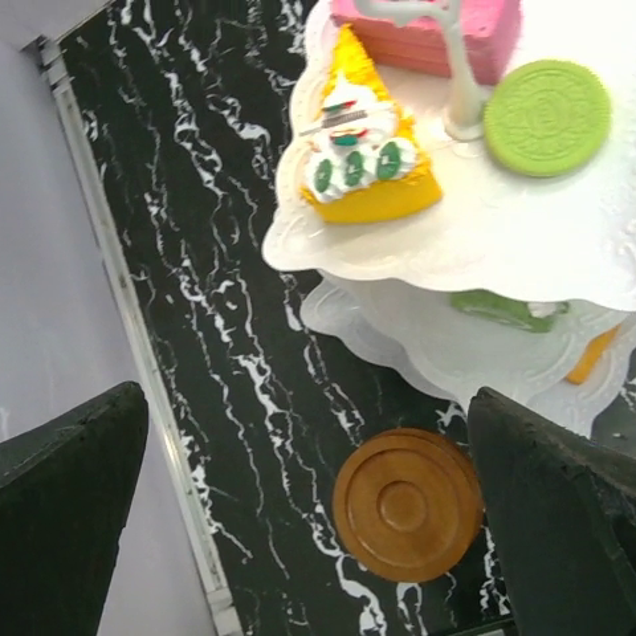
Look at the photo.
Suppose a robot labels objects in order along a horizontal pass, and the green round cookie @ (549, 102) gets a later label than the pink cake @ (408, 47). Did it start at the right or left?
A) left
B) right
A
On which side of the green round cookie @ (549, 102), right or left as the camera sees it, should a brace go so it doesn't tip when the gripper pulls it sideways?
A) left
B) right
A
